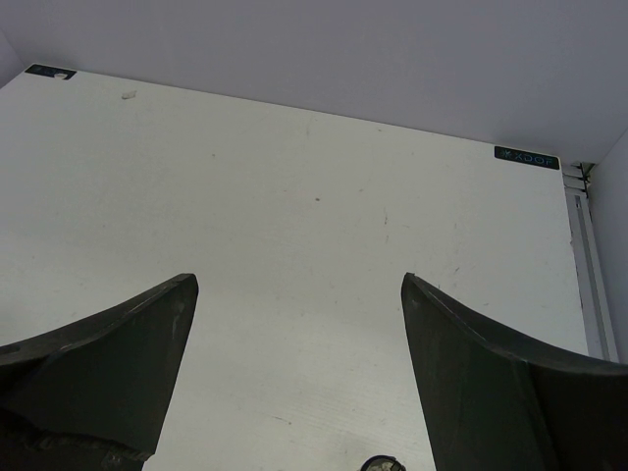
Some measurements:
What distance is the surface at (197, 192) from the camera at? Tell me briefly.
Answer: 62.0 centimetres or so.
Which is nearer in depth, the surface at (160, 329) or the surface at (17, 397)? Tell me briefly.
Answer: The surface at (17, 397), I think.
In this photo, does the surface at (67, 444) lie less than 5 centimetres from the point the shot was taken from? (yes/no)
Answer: No.
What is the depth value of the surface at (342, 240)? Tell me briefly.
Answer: About 56.6 centimetres.
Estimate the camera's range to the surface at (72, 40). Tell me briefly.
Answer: Estimated at 76.6 centimetres.
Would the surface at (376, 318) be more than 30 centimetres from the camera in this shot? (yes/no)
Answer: Yes.
